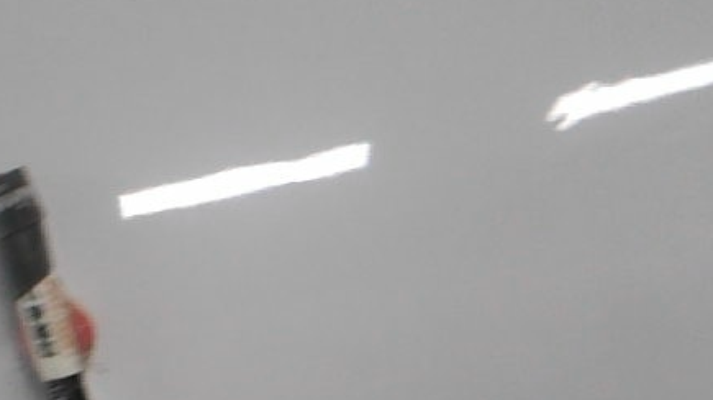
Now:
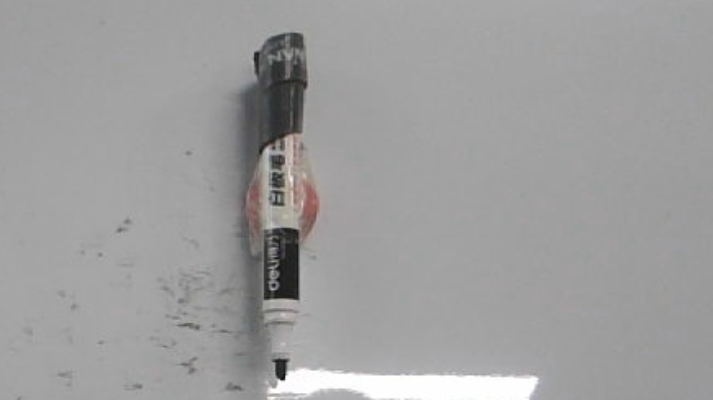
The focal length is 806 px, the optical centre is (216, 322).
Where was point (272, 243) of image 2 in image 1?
[57, 394]
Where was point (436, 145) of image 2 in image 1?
[195, 226]
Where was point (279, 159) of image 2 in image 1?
[37, 310]
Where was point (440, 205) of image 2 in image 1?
[211, 287]
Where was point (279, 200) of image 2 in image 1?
[50, 351]
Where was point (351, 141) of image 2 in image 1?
[110, 243]
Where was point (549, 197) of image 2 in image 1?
[312, 252]
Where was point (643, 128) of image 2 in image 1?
[387, 161]
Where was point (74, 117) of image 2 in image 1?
out of view
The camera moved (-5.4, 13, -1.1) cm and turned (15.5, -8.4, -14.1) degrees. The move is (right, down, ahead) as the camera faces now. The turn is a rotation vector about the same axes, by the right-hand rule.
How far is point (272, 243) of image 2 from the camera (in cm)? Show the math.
Match in image 1: (57, 394)
Lens distortion: small
Corrected for the turn = (57, 394) rotated by (-15.5, 8.4, 14.1) degrees = (131, 590)
Shift in y = 590 - 243 = 347 px
Pixels from centre = 590 - 322 = 268 px
Depth = (focal length × move down - pixels from centre × move ahead) / shift = (806 × 13 - 268 × (-1.1)) / 347 = (10478 - (-294.8)) / 347 = 10772.8 / 347 = 31.0 cm
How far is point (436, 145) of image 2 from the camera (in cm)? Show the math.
Match in image 1: (195, 226)
Lens distortion: small
Corrected for the turn = (195, 226) rotated by (-15.5, 8.4, 14.1) degrees = (311, 456)
Shift in y = 456 - 145 = 311 px
Pixels from centre = 456 - 322 = 134 px
Depth = (focal length × move down - pixels from centre × move ahead) / shift = (806 × 13 - 134 × (-1.1)) / 311 = (10478 - (-147.4)) / 311 = 10625.4 / 311 = 34.2 cm
